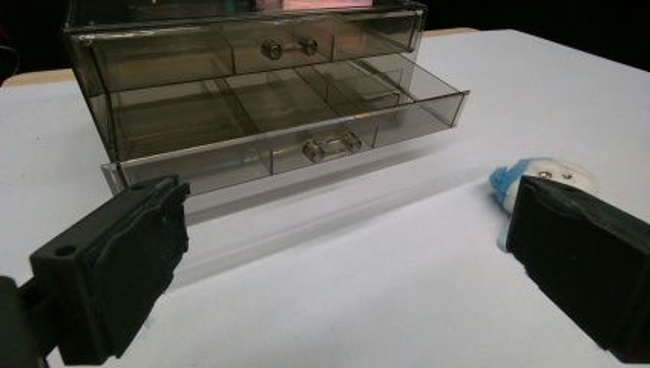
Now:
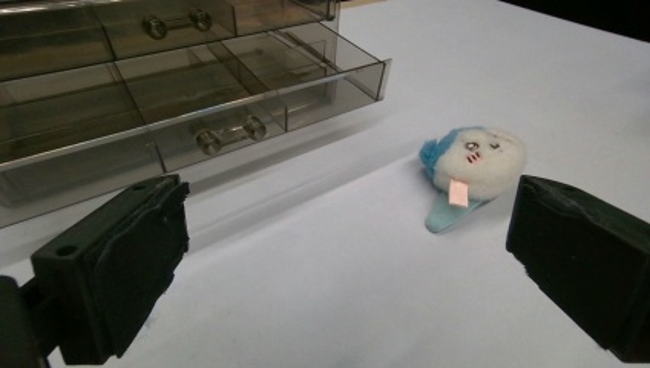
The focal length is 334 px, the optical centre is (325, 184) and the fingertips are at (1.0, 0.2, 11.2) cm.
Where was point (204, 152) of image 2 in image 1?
[310, 159]
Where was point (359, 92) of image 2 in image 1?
[433, 119]
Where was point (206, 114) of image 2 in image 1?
[316, 126]
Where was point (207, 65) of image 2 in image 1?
[291, 86]
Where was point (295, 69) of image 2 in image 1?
[367, 94]
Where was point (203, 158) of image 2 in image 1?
[305, 164]
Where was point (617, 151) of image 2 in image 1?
out of view
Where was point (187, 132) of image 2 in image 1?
[295, 141]
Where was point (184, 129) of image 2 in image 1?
[293, 138]
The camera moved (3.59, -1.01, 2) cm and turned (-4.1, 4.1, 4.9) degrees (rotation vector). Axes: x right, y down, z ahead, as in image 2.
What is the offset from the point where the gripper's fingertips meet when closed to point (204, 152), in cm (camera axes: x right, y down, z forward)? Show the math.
In image 1: (310, 159)
Lens distortion: small
Corrected for the turn = (310, 159) rotated by (4.1, -4.1, -4.9) degrees = (283, 137)
Disparity in x = 283 − 204 = 79 px
Pixels from centre = 283 − 325 = -42 px
Depth = (focal length × move right − pixels from centre × move ahead) ÷ disparity = (334 × 3.59 − (-42) × 2) ÷ 79 = (1199.06 − (-84)) ÷ 79 = 1283.06 ÷ 79 = 16.2 cm
Right of the camera = (x − centre x) × depth ÷ focal length = (204 − 325) × 16.2 ÷ 334 = -5.9 cm
Down from the camera = (y − centre y) × depth ÷ focal length = (152 − 184) × 16.2 ÷ 334 = -1.6 cm
From the fingertips = (right, down, depth) − fingertips = (-5.9, -1.6, 16.2) − (1.0, 0.2, 11.2) = (-6.9, -1.8, 5.0) cm
Between the fingers? no
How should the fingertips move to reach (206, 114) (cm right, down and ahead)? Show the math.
In image 1: (316, 126)
Lens distortion: small
Corrected for the turn = (316, 126) rotated by (4.1, -4.1, -4.9) degrees = (286, 103)
Disparity in x = 286 − 206 = 80 px
Pixels from centre = 286 − 325 = -39 px
Depth = (focal length × move right − pixels from centre × move ahead) ÷ disparity = (334 × 3.59 − (-39) × 2) ÷ 80 = (1199.06 − (-78)) ÷ 80 = 1277.06 ÷ 80 = 16.0 cm
Right of the camera = (x − centre x) × depth ÷ focal length = (206 − 325) × 16.0 ÷ 334 = -5.7 cm
Down from the camera = (y − centre y) × depth ÷ focal length = (114 − 184) × 16.0 ÷ 334 = -3.4 cm
From the fingertips = (right, down, depth) − fingertips = (-5.7, -3.4, 16.0) − (1.0, 0.2, 11.2) = (-6.7, -3.6, 4.8) cm
Between the fingers? no
